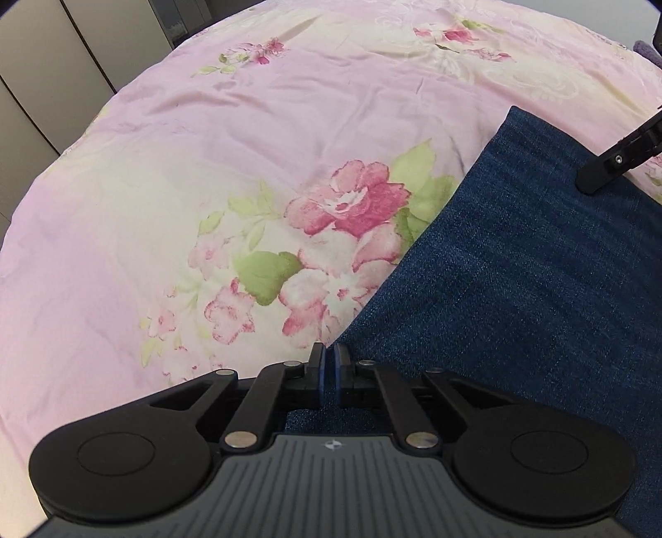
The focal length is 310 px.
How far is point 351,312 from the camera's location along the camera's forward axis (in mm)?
166

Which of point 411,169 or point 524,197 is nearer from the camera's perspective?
point 524,197

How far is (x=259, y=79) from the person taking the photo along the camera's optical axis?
0.322m

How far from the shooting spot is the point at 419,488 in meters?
0.046

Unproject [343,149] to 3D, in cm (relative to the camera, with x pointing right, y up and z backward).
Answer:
(0.8, 9.9, -22.7)

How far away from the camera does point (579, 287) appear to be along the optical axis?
0.134 m

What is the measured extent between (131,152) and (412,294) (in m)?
0.365

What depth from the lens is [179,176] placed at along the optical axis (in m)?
0.252

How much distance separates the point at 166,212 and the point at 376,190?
17.4cm

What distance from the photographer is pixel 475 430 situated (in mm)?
60

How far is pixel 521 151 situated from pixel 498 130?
2.6cm

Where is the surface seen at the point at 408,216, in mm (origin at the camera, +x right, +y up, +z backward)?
(47, 37, -186)

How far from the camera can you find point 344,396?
0.098m

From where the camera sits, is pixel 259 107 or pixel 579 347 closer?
pixel 579 347

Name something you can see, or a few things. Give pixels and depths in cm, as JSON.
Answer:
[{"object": "pink floral bedspread", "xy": [248, 137], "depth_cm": 25.9}, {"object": "folded dark blue jeans", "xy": [530, 282], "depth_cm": 14.3}]

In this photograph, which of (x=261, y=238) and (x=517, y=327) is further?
(x=261, y=238)

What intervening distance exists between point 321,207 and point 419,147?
0.091 meters

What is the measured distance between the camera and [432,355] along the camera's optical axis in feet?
0.449
